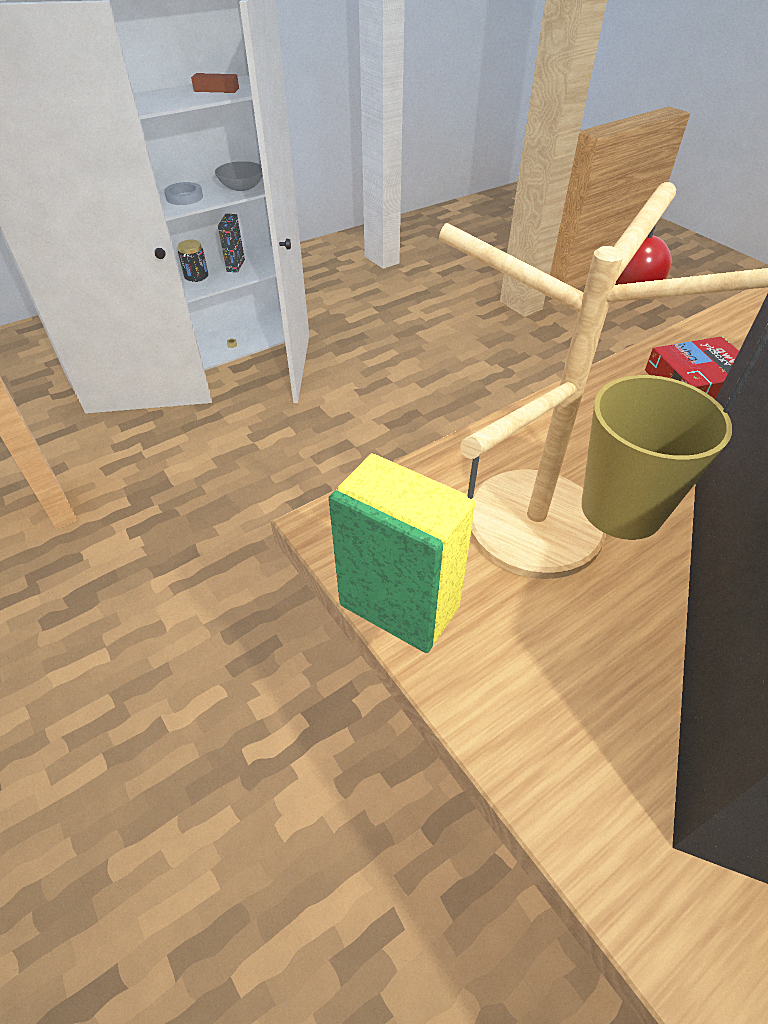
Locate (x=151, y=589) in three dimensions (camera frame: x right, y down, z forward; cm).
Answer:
(-56.1, 18.7, 149.6)

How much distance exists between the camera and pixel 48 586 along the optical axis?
4.928ft

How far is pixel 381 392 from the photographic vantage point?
2.02 meters

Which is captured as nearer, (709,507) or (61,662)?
(709,507)

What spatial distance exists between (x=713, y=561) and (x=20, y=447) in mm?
1469

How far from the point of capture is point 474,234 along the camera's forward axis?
2795mm

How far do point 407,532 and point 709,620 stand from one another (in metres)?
0.24

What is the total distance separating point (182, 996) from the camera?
97.7 cm

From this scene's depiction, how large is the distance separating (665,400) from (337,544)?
0.23 metres

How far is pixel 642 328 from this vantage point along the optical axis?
2273 millimetres

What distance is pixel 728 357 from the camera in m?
0.62

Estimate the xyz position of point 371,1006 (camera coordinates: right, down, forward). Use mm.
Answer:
(-20, 773, 969)

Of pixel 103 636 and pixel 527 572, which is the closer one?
pixel 527 572

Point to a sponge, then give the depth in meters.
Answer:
[400,549], 0.284 meters

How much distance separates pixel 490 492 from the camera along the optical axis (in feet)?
1.69

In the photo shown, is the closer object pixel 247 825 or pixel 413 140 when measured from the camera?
pixel 247 825

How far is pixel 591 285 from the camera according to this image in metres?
0.35

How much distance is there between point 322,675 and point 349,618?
94.4cm
